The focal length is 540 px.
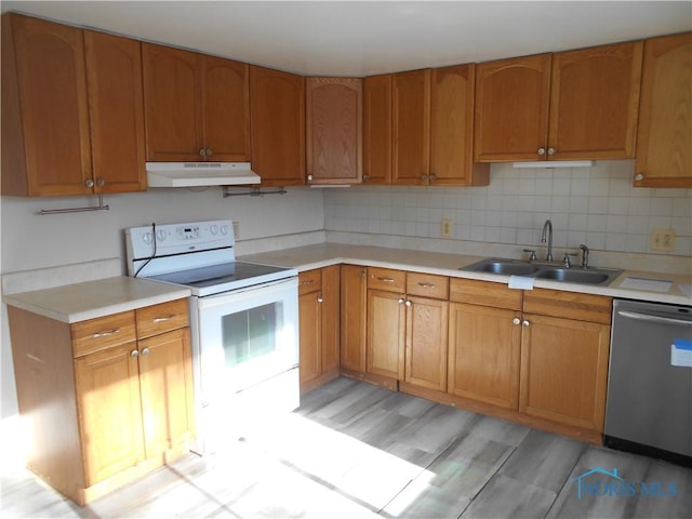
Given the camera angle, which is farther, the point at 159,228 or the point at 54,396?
the point at 159,228

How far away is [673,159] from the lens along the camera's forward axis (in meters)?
2.73

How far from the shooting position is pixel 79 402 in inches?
91.7

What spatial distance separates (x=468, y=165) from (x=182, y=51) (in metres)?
1.80

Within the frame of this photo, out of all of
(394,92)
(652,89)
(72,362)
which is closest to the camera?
(72,362)

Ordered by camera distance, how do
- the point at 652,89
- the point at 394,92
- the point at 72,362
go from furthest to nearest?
the point at 394,92 > the point at 652,89 > the point at 72,362

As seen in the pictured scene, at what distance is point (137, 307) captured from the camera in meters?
2.49

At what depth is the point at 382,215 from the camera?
4.16 meters

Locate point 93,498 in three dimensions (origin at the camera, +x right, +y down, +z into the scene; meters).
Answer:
(-1.14, 1.08, 2.44)

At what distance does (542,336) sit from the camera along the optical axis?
9.71 ft

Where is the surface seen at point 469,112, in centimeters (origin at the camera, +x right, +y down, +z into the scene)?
(76, -90, 334)

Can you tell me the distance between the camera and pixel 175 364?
2.70m

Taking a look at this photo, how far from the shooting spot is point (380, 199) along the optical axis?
4.17 meters

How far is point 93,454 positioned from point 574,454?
7.68 ft

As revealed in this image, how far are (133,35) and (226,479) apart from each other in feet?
7.29

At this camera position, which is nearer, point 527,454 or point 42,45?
point 42,45

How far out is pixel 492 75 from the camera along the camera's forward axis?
323cm

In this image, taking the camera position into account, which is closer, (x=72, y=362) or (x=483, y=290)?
(x=72, y=362)

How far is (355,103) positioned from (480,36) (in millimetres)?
1231

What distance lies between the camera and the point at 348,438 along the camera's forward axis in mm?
2988

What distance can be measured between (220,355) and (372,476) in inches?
38.6

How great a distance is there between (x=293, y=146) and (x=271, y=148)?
200 mm

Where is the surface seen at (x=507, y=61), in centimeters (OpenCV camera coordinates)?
(94, -116, 316)
